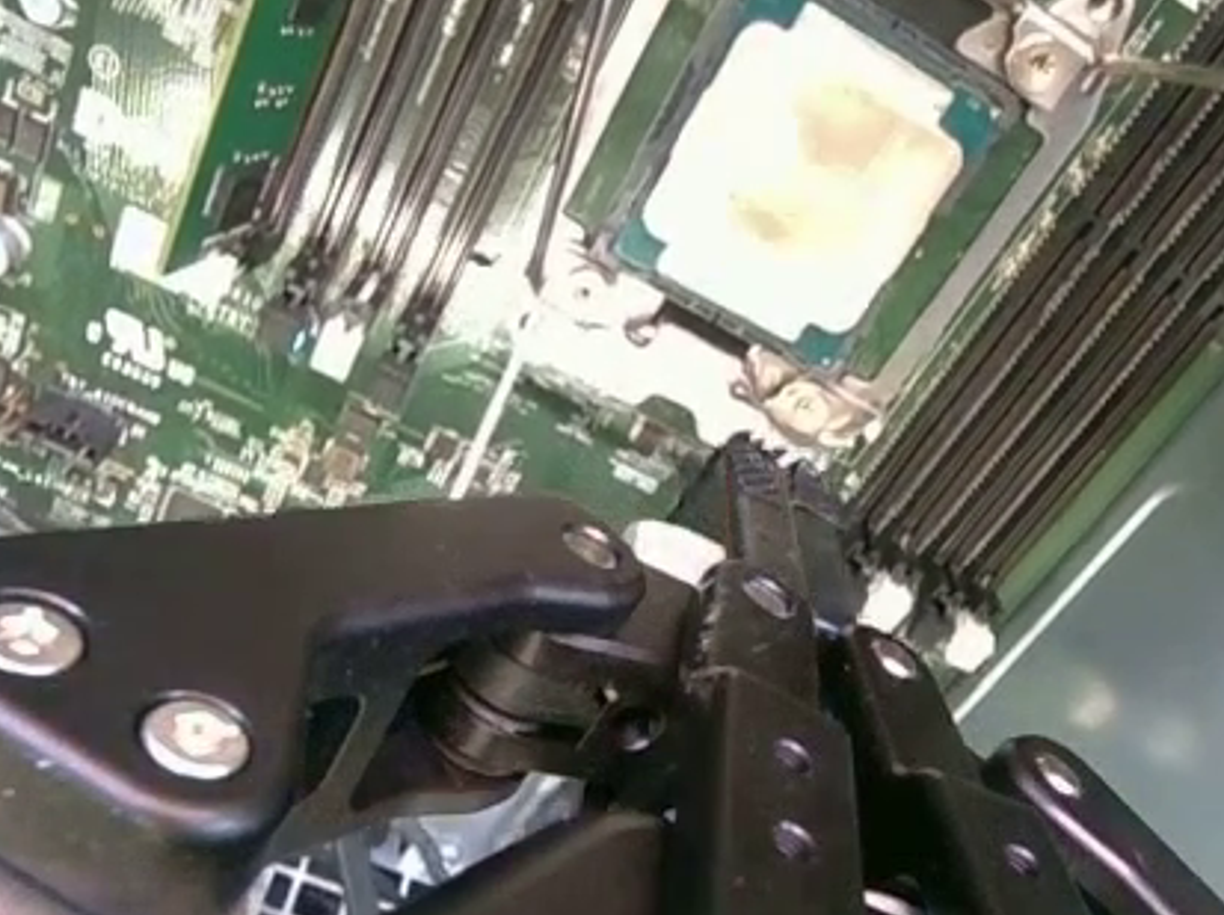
Operator: check: width of the cpu < 1 inch?
Robot: No.
